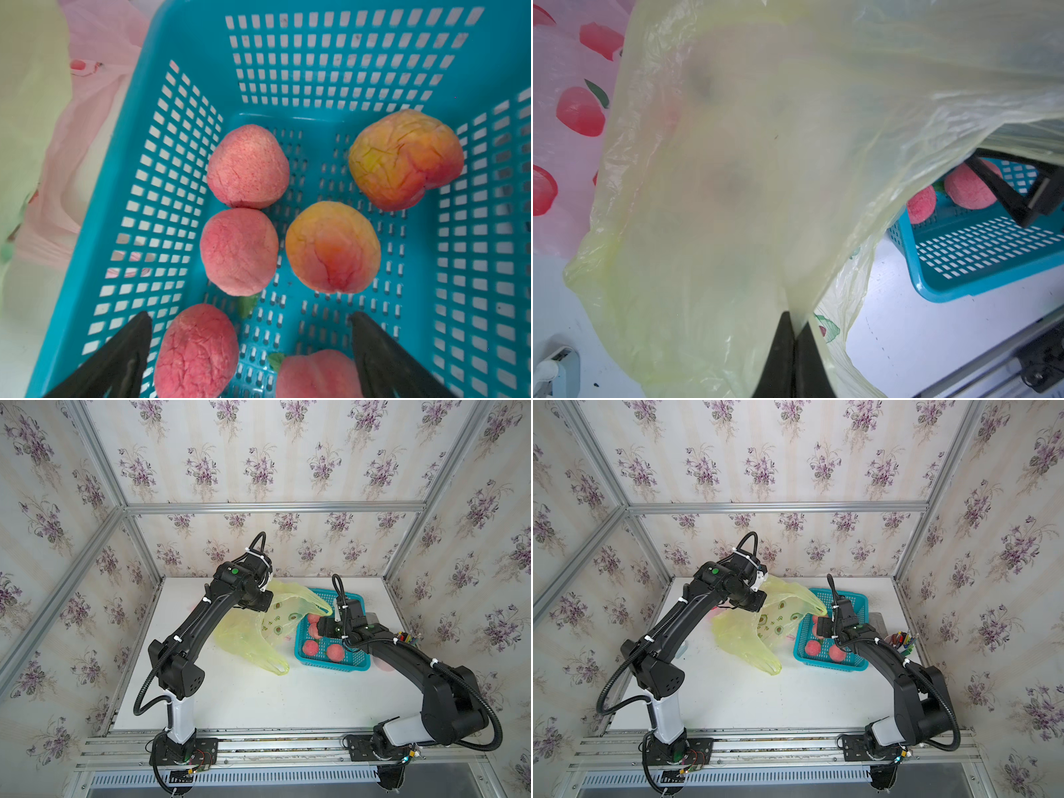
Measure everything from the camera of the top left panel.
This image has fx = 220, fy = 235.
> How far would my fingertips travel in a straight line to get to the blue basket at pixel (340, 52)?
about 19.2 centimeters
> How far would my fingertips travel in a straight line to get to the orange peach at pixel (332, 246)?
about 7.3 centimeters
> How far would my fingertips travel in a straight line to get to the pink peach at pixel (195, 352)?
about 8.5 centimeters
